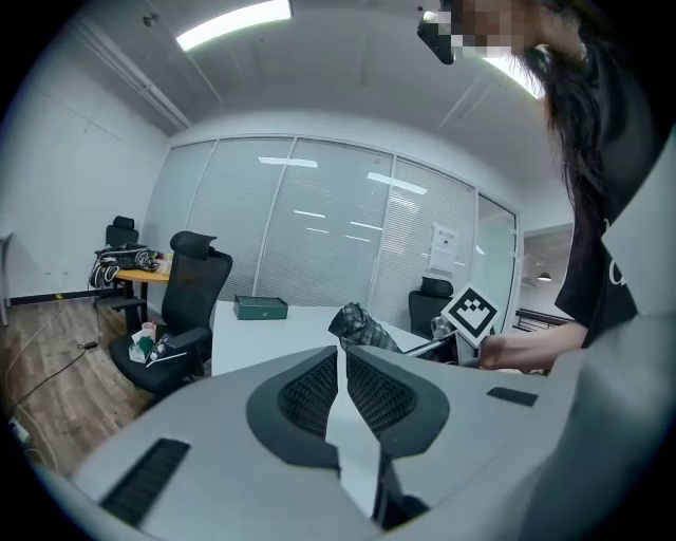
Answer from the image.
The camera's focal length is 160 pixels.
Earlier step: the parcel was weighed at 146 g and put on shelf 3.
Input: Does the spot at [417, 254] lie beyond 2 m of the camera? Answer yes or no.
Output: No.
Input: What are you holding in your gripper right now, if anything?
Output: Nothing that I can see
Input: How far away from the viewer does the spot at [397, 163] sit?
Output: About 1.45 m.
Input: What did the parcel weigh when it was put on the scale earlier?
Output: 146 g
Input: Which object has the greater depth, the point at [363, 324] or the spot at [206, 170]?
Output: The spot at [206, 170].
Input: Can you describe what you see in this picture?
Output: I see an office with a white table, black office chairs, a glass partition with blinds, and a long-haired person in black on the right beside a device bearing a black-and-white square marker.
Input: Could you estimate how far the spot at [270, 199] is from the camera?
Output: About 1.40 m.
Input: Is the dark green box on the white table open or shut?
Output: The dark green box looks shut.
